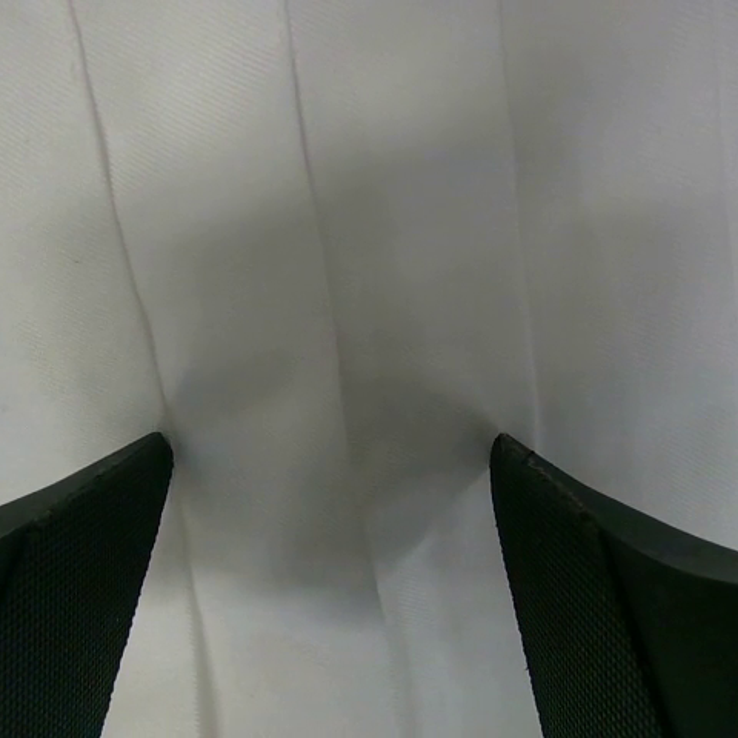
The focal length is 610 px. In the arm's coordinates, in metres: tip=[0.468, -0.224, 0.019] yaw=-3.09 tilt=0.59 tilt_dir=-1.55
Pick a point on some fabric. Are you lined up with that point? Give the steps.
Fabric: at (335, 242)
Spot straight below the gripper: (326, 442)
Error right in the picture ~ 0.003 m
Error up in the picture ~ 0.049 m
Picture right, in the arm's axes = (cos(yaw), sin(yaw)) = (cos(-3.09), sin(-3.09)) = (-0.999, -0.052)
Picture up, in the arm's axes = (-sin(yaw), cos(yaw)) = (0.052, -0.999)
Move = error right * picture right + error up * picture up = 0.003 * (-0.999, -0.052) + 0.049 * (0.052, -0.999) = (0.000, -0.049) m
Target = tip + move = (0.468, -0.224) + (0.000, -0.049) = (0.468, -0.273) m
Length of the move = sqrt(0.000**2 + (-0.049)**2) = 0.049 m
Lined up (within 0.02 m)? 0.049 >= 0.02, so no
